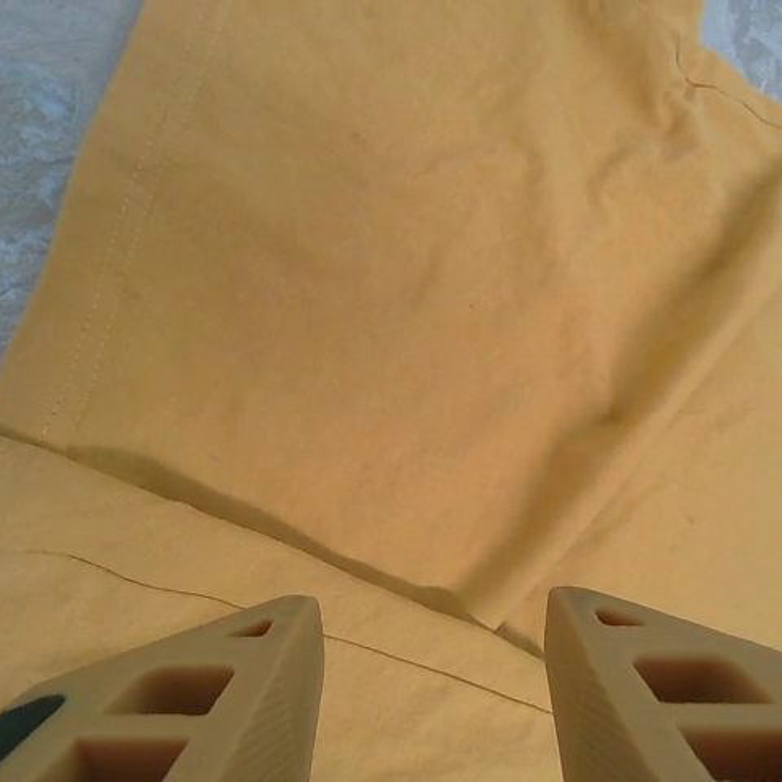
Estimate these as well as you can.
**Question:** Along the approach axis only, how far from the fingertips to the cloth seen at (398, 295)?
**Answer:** ~0.138 meters

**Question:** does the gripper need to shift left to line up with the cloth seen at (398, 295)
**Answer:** Yes

